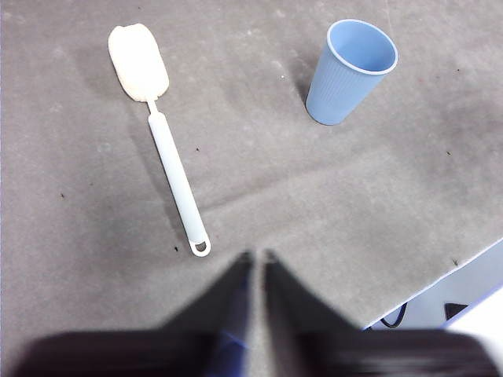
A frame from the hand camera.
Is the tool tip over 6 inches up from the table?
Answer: Yes.
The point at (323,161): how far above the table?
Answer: Roughly 0.0 inches.
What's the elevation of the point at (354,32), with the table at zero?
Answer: Roughly 3.9 inches.
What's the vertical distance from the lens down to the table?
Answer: Roughly 13.8 inches.
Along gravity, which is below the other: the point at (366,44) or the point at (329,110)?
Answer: The point at (329,110).
